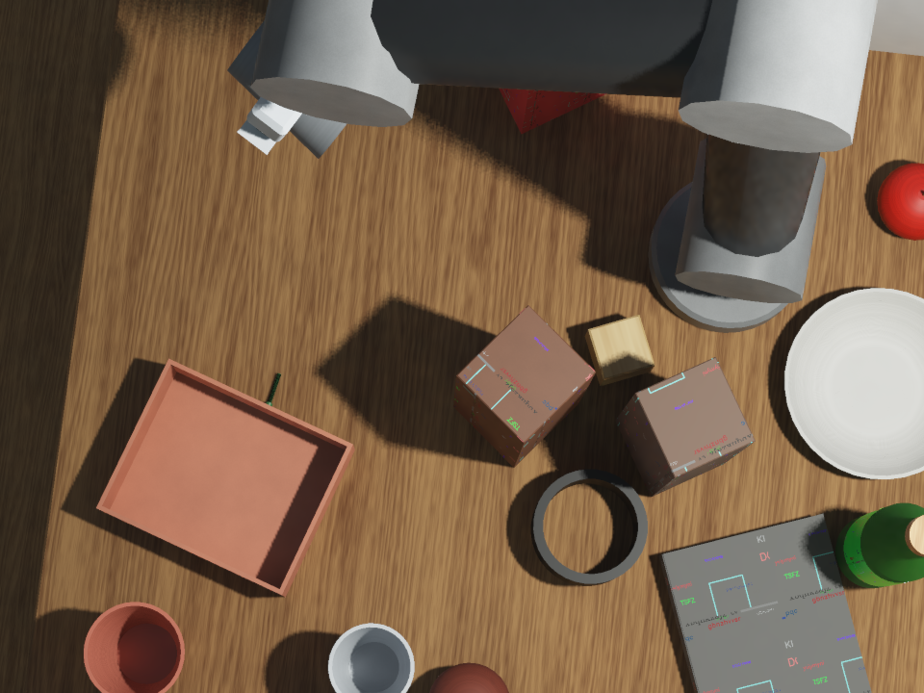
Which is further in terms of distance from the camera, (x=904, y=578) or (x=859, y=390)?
(x=859, y=390)

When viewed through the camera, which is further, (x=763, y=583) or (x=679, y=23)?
(x=763, y=583)

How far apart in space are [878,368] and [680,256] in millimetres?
249

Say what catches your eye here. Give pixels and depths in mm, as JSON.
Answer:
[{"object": "box", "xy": [521, 386], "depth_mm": 1776}]

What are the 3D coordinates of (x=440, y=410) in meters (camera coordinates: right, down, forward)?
(-0.018, 0.053, 1.983)

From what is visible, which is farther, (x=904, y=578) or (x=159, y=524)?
(x=159, y=524)

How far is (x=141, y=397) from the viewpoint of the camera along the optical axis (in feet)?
6.501

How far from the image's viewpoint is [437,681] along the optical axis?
75.13 inches

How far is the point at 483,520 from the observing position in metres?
1.972

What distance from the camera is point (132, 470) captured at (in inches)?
77.57

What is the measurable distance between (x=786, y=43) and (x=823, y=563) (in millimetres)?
734

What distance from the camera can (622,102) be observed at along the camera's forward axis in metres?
2.021

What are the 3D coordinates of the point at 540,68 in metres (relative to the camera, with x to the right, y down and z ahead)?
(0.045, -0.159, 1.379)

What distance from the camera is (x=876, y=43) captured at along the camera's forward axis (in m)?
2.009

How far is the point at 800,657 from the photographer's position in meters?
1.933

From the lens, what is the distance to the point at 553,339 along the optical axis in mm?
1781

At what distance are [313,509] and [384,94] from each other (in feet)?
2.069

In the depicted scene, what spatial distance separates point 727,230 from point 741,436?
16.0cm
